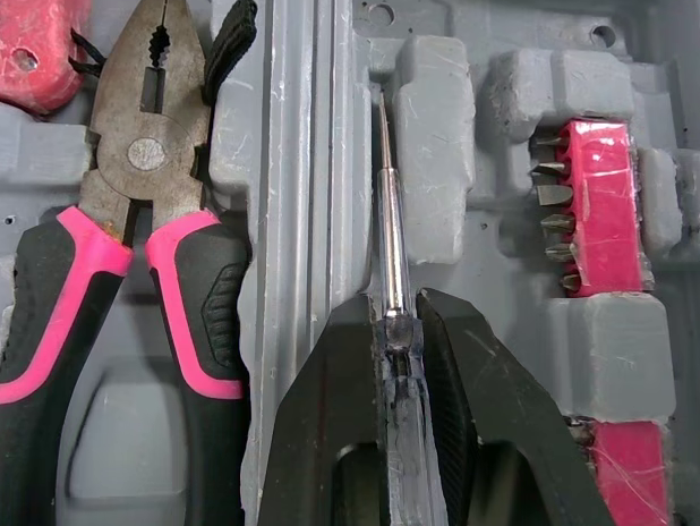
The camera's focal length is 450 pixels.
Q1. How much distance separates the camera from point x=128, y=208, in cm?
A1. 9.9 cm

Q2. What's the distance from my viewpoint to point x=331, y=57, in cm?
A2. 10.7 cm

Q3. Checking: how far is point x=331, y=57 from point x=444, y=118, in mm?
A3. 32 mm

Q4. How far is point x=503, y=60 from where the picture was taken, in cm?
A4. 11.8 cm

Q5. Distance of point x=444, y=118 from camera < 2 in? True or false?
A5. false

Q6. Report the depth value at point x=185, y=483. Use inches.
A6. 3.9 in

